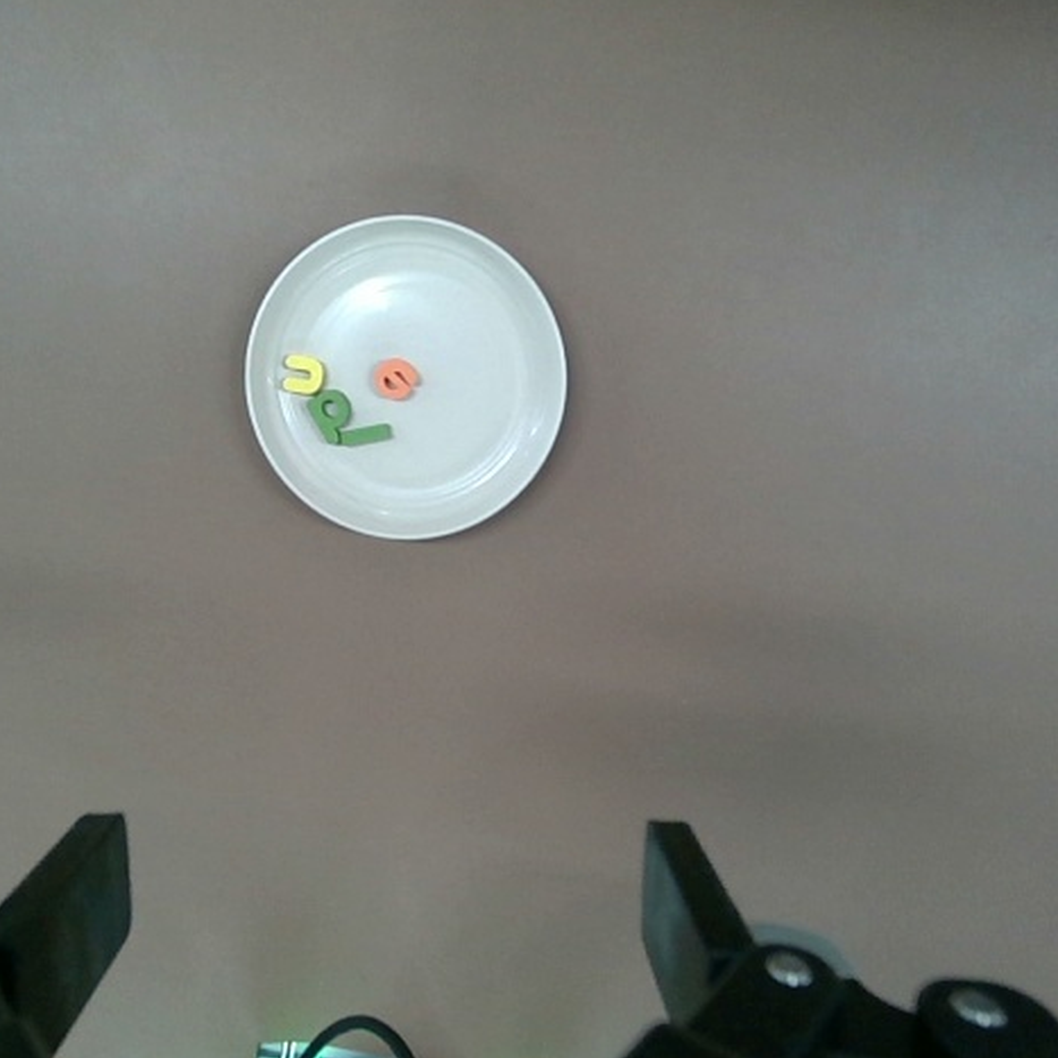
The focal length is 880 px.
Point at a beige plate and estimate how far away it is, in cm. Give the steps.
Location: (472, 291)
Endpoints: (406, 216), (406, 540)
Size in pixels = 540 - 216 = 324 px
True size ~ 20.0 cm
Distance = focal length * true size / size in pixels = 880 * 20.0 / 324 = 54.3 cm
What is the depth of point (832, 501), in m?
0.577
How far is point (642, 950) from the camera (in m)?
0.641
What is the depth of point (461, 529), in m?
0.565
